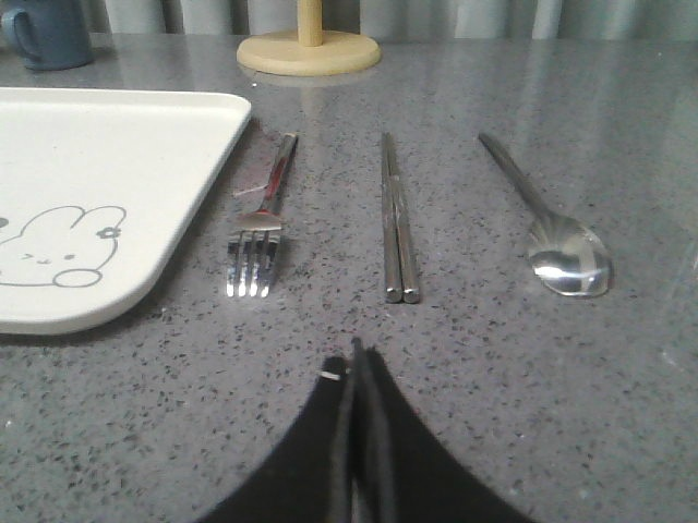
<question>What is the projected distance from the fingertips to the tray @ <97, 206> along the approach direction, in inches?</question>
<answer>roughly 7.2 inches</answer>
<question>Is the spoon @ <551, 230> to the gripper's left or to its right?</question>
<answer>right</answer>
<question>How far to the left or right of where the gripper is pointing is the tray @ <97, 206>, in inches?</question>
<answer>left 5.4 inches</answer>
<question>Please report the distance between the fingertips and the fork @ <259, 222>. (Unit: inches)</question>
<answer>roughly 5.8 inches</answer>
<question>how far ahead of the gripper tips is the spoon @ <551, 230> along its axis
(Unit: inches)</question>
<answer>roughly 6.4 inches</answer>
